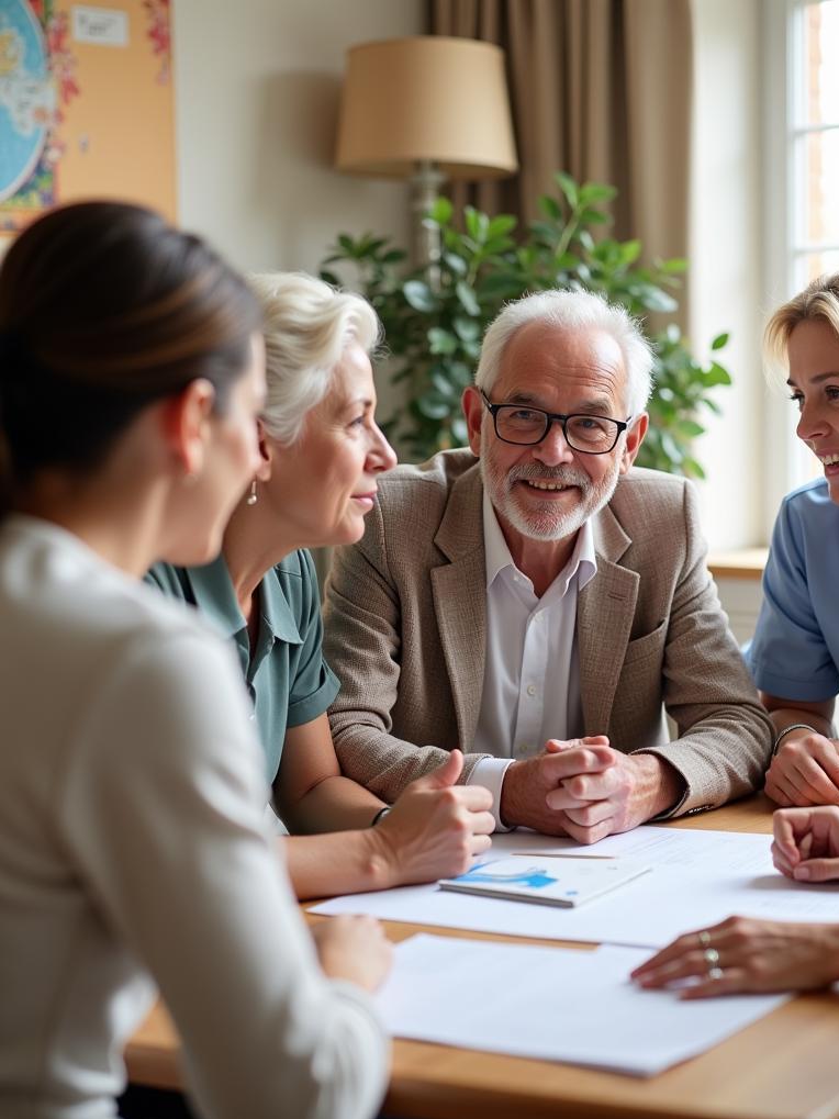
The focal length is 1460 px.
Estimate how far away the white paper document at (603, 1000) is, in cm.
123.4
